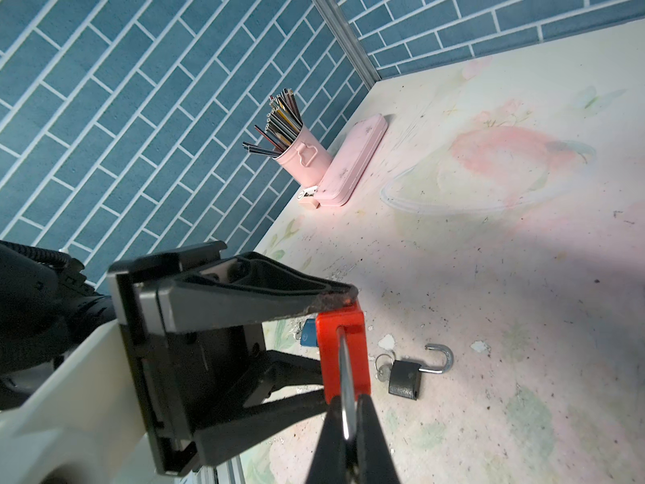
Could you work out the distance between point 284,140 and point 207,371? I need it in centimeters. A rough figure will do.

47 cm

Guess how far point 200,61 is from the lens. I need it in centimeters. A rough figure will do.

62 cm

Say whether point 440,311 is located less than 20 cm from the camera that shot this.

no

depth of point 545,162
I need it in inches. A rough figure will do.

11 in

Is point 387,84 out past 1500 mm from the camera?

no

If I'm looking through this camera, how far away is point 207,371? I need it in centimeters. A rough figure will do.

14 cm

